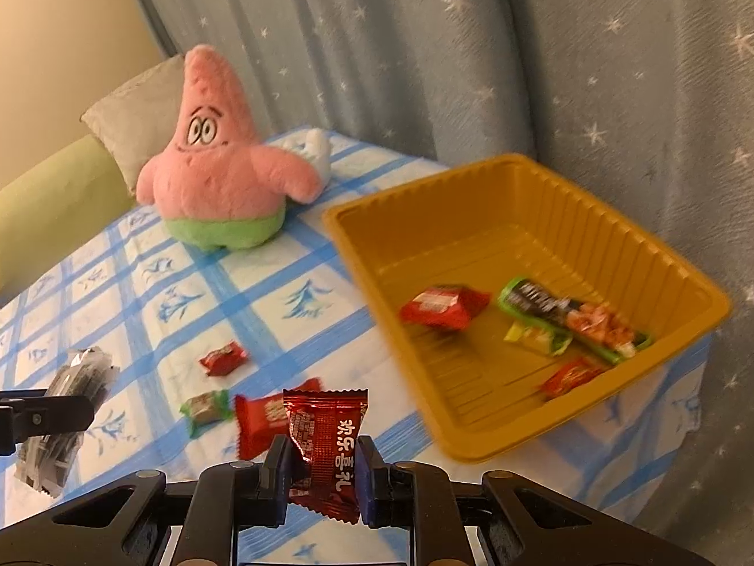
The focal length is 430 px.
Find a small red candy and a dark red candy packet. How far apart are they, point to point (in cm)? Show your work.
Small red candy: pixel (449, 307), depth ≈ 28.6 cm
Dark red candy packet: pixel (324, 421), depth ≈ 14.7 cm
Offset in the image plane ≈ 10.1 cm
Depth offset = 28.6 - 14.7 = 13.9 cm
Distance = sqrt(offset in the image plane^2 + depth offset^2) = sqrt(10.1^2 + 13.9^2) = 17.2 cm
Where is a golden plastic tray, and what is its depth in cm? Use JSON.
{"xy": [484, 224], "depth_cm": 39.0}
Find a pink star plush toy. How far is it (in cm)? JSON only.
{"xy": [219, 188], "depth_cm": 42.3}
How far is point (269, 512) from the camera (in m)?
0.090
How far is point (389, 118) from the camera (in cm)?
67.5
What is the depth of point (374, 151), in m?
0.624
